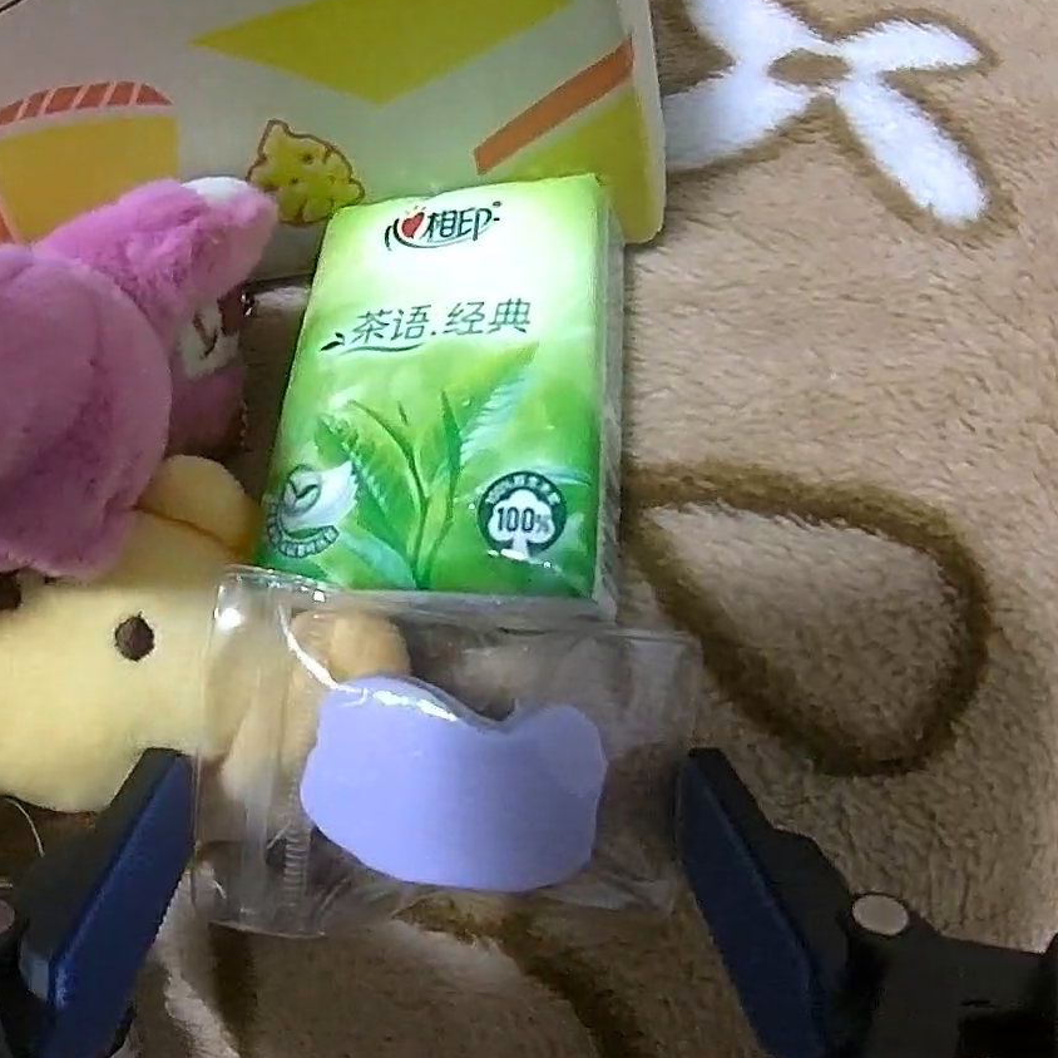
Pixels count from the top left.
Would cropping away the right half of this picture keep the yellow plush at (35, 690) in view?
Yes.
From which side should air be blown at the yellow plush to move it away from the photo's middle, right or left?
Right.
